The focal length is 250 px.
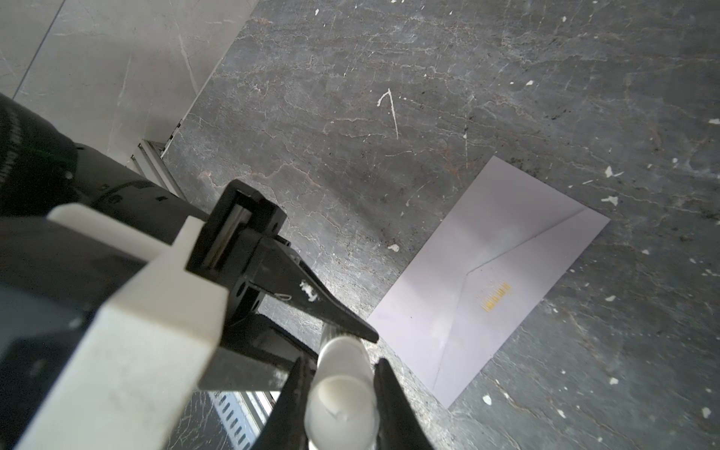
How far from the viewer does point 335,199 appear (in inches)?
13.24

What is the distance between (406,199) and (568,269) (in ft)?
0.533

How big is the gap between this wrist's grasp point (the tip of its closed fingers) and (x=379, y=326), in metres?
0.203

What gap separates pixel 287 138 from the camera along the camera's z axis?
1.273 feet

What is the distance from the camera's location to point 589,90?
24.4 cm

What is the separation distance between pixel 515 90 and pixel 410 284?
0.226 metres

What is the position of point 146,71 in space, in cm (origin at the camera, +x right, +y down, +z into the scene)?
(-38.4, -28.2, 49.0)

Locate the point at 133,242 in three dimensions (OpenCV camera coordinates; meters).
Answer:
(-0.056, 0.004, 0.068)

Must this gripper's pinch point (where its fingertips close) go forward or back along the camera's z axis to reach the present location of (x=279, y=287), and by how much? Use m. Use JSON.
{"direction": "forward", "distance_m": 0.023}

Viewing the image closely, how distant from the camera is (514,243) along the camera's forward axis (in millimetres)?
246

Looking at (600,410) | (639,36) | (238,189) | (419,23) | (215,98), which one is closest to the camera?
(238,189)

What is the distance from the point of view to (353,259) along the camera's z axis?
1.024ft

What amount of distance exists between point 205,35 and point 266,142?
0.313m

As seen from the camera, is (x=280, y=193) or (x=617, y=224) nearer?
(x=617, y=224)

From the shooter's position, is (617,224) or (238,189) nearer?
(238,189)

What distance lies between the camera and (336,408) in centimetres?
7.8

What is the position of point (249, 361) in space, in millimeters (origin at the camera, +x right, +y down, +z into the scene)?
(-42, 57, 113)

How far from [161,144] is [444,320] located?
65.6 cm

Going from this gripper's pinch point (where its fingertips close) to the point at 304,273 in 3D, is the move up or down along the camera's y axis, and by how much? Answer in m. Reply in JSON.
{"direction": "up", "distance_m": 0.029}

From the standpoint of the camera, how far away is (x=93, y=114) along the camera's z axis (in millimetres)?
476

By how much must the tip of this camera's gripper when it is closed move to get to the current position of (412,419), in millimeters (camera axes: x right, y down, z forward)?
(18, -4, -31)

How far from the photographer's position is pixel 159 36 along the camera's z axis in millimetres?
473

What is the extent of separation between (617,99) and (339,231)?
29.9 centimetres

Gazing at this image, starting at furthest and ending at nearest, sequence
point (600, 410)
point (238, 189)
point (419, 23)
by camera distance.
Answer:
point (419, 23), point (600, 410), point (238, 189)

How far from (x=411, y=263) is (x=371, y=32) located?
0.308 m

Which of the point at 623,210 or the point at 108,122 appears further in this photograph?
the point at 108,122

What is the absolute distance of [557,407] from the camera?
0.216 metres
